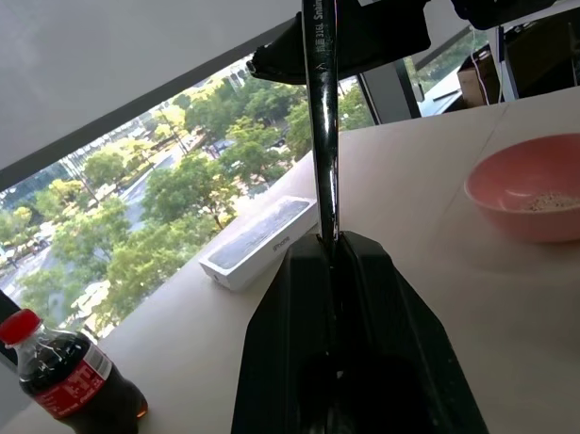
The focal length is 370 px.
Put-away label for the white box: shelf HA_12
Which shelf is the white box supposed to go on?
Shelf HA_12
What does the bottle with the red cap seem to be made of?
Clear plastic
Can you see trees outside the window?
Yes, there are green trees outside the window.
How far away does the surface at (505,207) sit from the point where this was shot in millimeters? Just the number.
357
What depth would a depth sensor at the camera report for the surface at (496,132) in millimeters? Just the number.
497
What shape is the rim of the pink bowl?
Round
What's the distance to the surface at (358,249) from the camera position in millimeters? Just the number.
79
